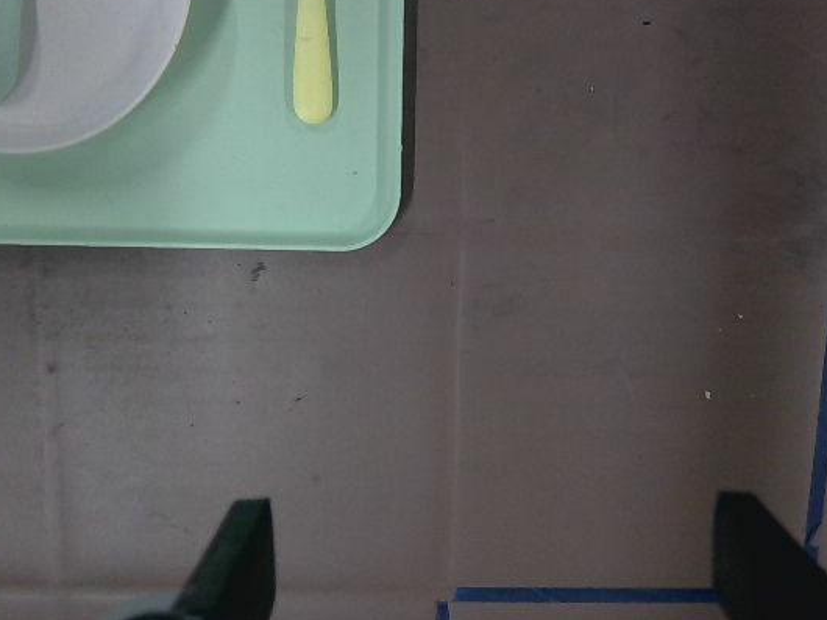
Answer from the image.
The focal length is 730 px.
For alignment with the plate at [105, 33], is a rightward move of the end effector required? no
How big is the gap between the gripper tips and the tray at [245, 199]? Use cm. The gap from the gripper tips to the tray at [245, 199] is around 30.5cm.
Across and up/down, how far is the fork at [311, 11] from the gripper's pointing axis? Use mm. The in-plane displacement from the gripper axis to the fork at [311, 11] amounts to 83mm left and 164mm up.
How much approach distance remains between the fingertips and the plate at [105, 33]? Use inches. The along-axis distance from the fingertips to the plate at [105, 33] works out to 10.5in.
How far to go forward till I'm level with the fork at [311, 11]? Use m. For the fingertips to be even with the fork at [311, 11], the arm must advance 0.268m.
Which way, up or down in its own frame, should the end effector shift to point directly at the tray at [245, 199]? In gripper coordinates, the vertical direction toward the tray at [245, 199] is up.
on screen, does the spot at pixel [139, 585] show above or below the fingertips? In the picture, the spot at pixel [139, 585] is below the fingertips.
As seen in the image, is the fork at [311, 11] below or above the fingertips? The fork at [311, 11] appears above the fingertips in the image.
